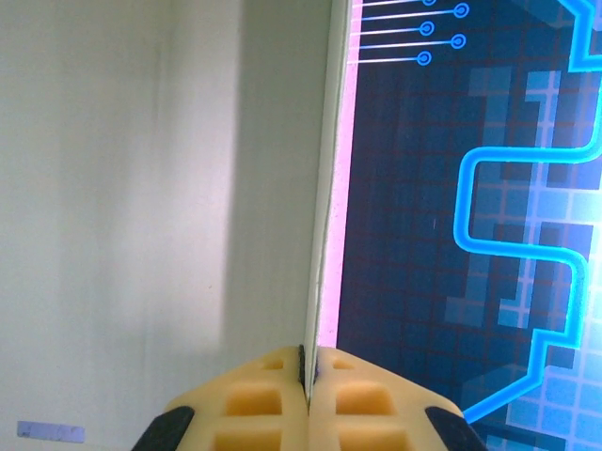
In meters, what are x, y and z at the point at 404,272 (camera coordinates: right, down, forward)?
(0.138, 0.059, 0.497)

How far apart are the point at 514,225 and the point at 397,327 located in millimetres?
200

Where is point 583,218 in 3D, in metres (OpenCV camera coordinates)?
(0.327, -0.013, 0.423)

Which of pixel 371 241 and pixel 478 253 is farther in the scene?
pixel 371 241

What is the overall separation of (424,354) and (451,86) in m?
0.35

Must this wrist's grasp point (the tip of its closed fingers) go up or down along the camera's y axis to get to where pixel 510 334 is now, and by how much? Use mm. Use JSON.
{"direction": "down", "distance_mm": 98}

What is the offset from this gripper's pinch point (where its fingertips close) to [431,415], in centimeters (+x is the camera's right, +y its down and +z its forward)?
(1.9, -0.4, -3.4)

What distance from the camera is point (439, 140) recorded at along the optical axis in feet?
1.54

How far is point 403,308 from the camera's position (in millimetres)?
501

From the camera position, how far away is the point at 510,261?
17.82 inches

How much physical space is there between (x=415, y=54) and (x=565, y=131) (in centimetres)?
20.1

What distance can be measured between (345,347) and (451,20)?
1.496 feet

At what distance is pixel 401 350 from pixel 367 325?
0.185 feet

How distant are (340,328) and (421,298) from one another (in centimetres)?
12.3

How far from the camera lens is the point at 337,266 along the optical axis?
0.51 metres

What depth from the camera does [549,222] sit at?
0.43m

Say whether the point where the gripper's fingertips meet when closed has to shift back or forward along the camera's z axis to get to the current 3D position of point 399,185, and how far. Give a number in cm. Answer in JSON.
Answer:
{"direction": "forward", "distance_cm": 39.8}

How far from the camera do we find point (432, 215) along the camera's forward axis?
0.48 m

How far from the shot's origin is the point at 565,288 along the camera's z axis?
1.425 ft

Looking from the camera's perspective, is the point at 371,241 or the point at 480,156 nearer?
the point at 480,156

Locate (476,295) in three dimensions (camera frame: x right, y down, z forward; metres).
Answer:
(0.223, 0.085, 0.469)

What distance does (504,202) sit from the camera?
0.45 metres

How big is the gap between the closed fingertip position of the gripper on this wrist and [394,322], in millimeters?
442

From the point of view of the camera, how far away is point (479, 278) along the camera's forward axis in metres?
0.47
